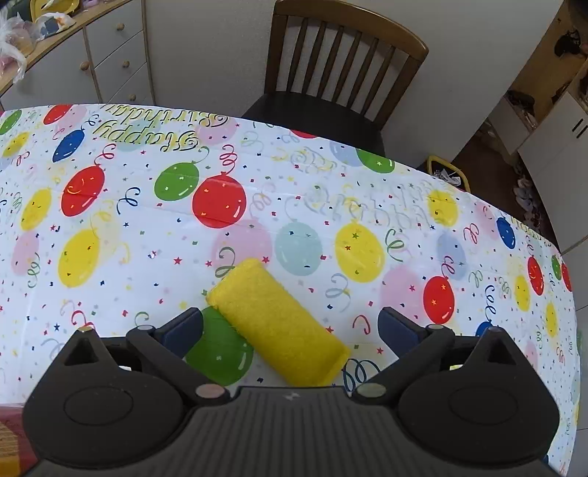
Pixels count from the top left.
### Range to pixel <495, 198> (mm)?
Roughly 1523mm.

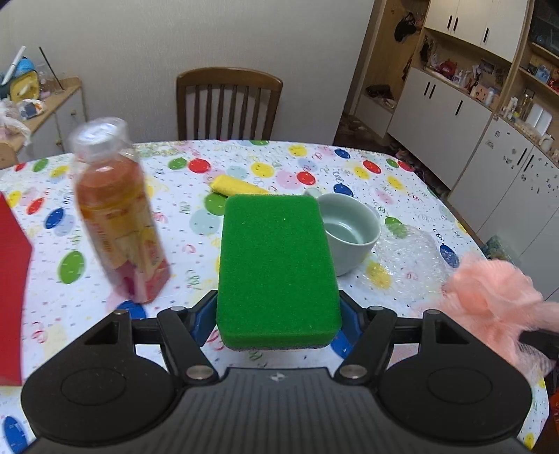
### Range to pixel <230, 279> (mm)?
Roughly 138mm.

